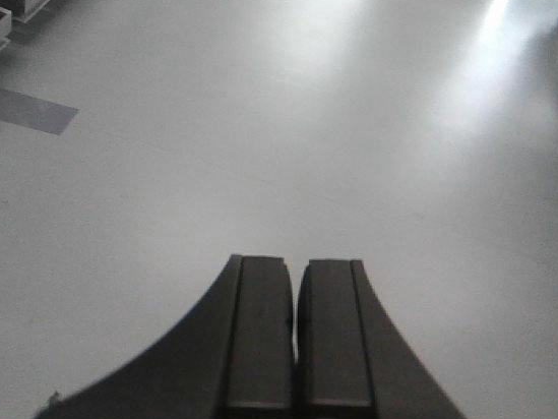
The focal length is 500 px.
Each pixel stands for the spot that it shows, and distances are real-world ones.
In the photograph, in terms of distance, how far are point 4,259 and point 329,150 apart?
985 millimetres

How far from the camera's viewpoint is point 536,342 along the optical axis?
4.374ft

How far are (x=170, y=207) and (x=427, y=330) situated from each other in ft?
2.424

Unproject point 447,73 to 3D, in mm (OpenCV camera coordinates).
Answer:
(733, -590, 2167)

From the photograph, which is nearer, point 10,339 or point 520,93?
point 10,339

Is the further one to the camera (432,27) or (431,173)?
(432,27)

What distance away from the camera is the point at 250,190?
57.83 inches

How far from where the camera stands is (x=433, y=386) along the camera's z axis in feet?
0.275

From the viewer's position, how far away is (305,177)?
1.552m

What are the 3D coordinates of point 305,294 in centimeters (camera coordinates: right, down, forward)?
(0.6, 1.8, 11.1)

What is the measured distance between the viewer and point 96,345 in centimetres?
109.0

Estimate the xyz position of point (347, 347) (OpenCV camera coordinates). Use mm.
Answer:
(12, 25, 94)

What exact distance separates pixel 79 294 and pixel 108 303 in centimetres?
6.7

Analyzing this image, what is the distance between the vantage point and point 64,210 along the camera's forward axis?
129.2 centimetres

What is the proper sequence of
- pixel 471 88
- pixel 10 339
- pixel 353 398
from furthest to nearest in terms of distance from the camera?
pixel 471 88 > pixel 10 339 > pixel 353 398

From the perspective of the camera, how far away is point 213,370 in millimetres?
84

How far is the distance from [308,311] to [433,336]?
4.177 ft

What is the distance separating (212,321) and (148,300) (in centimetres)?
113.7

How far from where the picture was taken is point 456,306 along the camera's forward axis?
53.31 inches

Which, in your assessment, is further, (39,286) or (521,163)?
(521,163)

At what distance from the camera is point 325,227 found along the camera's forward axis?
4.722 feet

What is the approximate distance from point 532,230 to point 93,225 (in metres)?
1.310

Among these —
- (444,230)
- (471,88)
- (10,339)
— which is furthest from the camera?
(471,88)
